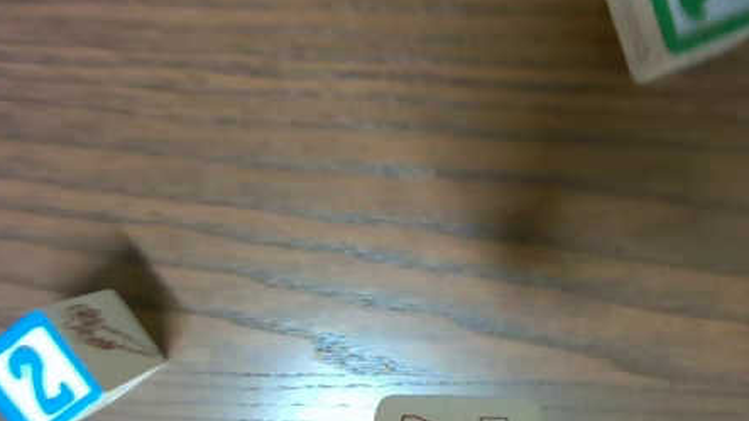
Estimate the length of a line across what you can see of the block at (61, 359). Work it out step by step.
Physical size: about 3.1 cm
Edge pixels: (29, 315), (98, 408)
Apparent size = sqrt((98 - 29)^2 + (408 - 315)^2) = 116 px
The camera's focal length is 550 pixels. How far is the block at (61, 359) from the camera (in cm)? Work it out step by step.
Depth = focal length * physical size / apparent size = 550 * 3.1 / 116 = 14.7 cm
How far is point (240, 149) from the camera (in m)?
0.16
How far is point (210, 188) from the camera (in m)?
0.17
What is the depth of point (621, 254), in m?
0.16
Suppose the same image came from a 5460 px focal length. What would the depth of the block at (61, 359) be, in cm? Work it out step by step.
Depth = focal length * physical size / apparent size = 5460 * 3.1 / 116 = 145.9 cm
